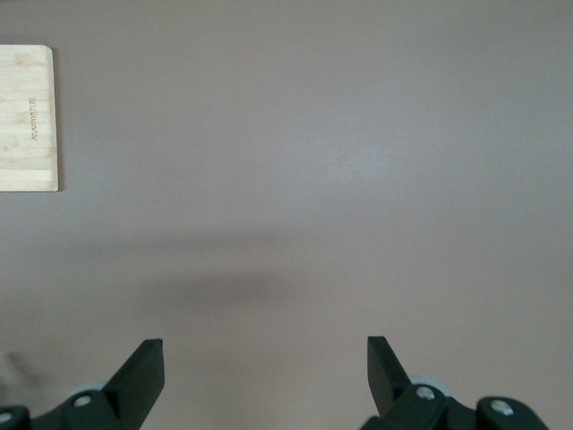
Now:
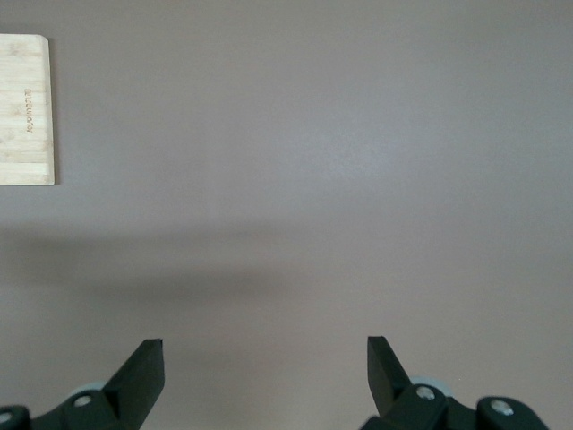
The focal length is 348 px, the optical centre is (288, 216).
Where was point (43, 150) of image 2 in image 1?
[47, 157]
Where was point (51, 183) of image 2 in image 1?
[55, 189]
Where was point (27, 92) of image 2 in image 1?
[31, 101]
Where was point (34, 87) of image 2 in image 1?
[38, 95]
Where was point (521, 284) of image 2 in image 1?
[520, 285]
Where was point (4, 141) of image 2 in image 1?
[9, 148]
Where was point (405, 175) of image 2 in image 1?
[402, 177]
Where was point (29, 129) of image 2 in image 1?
[33, 136]
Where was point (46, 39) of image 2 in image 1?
[50, 49]
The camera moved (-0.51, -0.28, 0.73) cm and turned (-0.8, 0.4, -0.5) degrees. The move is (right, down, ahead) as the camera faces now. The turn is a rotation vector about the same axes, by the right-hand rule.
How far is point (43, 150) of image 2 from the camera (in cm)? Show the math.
Match in image 1: (47, 157)
Lens distortion: small
Without the rotation = (47, 157) rotated by (0.8, -0.4, 0.5) degrees = (43, 150)
Parallax in x = 43 − 43 = 0 px, too small to triangulate
Depth ≈ 56.9 cm
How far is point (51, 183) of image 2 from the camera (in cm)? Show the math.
Match in image 1: (55, 189)
Lens distortion: small
Without the rotation = (55, 189) rotated by (0.8, -0.4, 0.5) degrees = (51, 182)
Parallax in y = 182 − 183 = -1 px, too small to triangulate
Depth ≈ 57.8 cm
